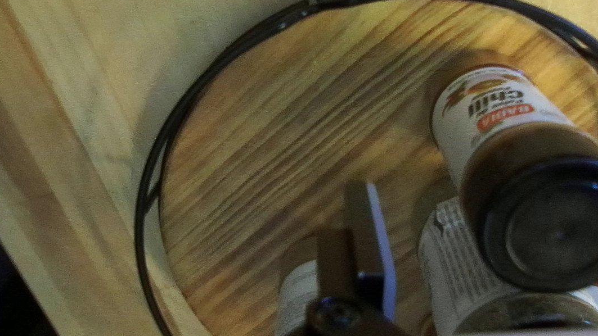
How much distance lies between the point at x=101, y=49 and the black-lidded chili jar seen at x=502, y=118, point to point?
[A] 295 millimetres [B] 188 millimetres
B
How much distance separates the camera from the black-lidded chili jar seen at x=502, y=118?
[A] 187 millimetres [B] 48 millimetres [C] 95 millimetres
A
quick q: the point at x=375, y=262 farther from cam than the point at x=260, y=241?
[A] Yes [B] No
B
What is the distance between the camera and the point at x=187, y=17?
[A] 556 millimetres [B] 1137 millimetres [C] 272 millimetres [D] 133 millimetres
C
